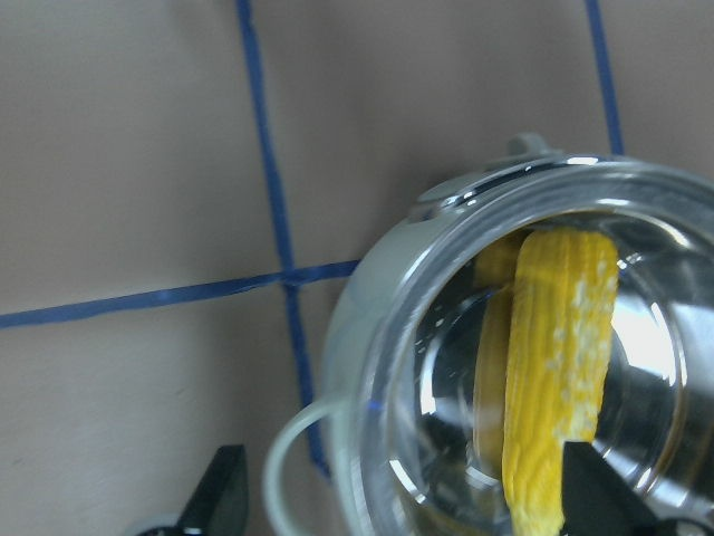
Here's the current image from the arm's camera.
Tell me which of pixel (578, 225) and pixel (409, 285) is more distant from the lens.
=> pixel (578, 225)
What's nearer the camera in this picture, pixel (650, 86) or pixel (492, 228)?
=> pixel (492, 228)
Distance between pixel (116, 123) and pixel (492, 228) please
=> 242 mm
Distance of pixel (345, 265) from the lens?
=> 341 mm
